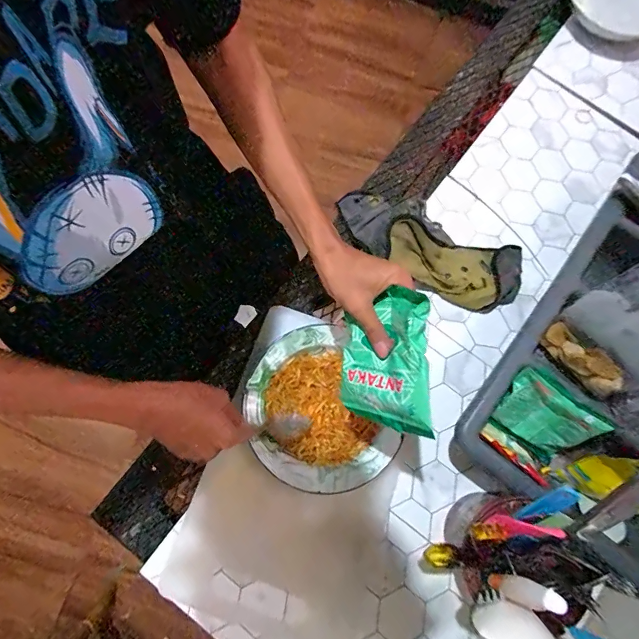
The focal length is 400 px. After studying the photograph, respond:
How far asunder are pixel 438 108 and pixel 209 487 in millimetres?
716

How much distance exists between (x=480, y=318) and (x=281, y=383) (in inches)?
12.35

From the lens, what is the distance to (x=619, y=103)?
697 mm

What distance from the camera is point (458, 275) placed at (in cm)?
57.0

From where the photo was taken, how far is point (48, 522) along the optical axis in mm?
1245

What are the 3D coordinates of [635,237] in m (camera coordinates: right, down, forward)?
(0.418, -0.109, 0.525)

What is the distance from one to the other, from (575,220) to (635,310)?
22.5cm

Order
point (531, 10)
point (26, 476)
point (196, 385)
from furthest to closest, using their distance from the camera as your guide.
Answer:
point (26, 476), point (531, 10), point (196, 385)

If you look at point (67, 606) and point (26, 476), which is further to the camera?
point (26, 476)

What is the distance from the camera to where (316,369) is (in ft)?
1.831

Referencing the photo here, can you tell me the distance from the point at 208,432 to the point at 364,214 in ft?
1.303

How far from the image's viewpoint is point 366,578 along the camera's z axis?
0.511 metres

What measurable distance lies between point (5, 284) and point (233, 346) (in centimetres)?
31.7

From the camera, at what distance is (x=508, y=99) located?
27.08 inches

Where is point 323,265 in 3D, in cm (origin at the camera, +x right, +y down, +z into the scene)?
(0.4, -5.4, 40.0)

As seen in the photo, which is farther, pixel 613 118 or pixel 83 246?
pixel 613 118

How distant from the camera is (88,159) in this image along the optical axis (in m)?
0.261

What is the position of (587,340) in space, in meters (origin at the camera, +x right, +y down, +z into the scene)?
(0.361, 0.029, 0.533)

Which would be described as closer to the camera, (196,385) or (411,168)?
(196,385)

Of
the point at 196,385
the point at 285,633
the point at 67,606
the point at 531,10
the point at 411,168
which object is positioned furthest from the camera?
the point at 67,606

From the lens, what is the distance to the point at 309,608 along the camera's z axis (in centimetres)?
49.9

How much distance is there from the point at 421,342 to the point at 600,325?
0.305m

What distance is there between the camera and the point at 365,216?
61.9 centimetres
